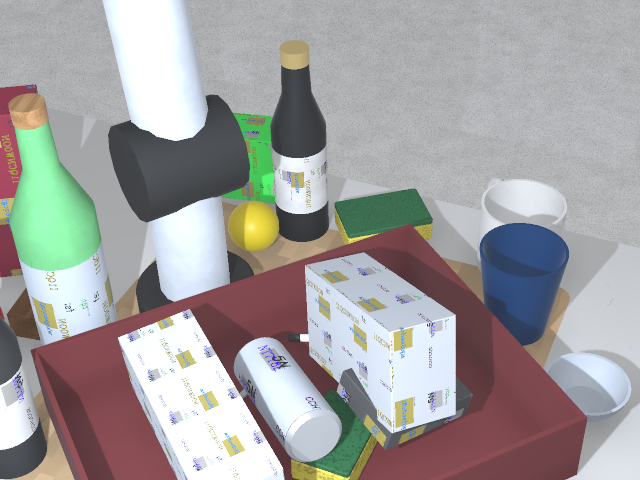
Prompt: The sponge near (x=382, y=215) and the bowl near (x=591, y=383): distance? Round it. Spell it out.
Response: thirty-one centimetres

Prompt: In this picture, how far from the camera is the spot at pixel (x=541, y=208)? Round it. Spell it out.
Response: one hundred seventeen centimetres

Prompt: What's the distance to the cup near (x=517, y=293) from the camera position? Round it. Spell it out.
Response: one hundred two centimetres

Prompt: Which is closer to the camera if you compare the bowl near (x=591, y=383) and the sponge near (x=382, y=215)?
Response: the bowl

